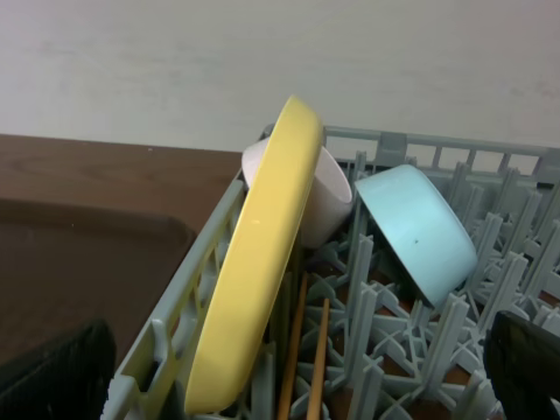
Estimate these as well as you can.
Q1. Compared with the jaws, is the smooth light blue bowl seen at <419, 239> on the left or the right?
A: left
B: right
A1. B: right

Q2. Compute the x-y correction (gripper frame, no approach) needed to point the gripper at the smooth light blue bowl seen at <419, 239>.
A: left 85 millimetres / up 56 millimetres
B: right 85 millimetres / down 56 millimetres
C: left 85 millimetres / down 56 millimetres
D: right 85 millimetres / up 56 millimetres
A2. B: right 85 millimetres / down 56 millimetres

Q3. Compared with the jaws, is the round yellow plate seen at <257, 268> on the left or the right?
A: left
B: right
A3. A: left

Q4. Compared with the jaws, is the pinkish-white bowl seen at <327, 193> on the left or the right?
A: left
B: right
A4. B: right

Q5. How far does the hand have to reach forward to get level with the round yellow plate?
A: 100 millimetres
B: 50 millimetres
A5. B: 50 millimetres

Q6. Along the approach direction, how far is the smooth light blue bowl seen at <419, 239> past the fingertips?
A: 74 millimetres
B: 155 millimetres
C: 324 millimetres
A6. B: 155 millimetres

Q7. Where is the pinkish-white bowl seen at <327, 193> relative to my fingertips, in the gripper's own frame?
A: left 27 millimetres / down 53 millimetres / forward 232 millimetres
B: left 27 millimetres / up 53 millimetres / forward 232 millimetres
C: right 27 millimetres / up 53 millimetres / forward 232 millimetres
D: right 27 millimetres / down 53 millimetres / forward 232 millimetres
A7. D: right 27 millimetres / down 53 millimetres / forward 232 millimetres

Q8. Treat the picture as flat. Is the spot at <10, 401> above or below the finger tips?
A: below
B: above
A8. A: below

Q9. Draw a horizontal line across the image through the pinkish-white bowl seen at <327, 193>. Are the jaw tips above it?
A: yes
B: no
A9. B: no

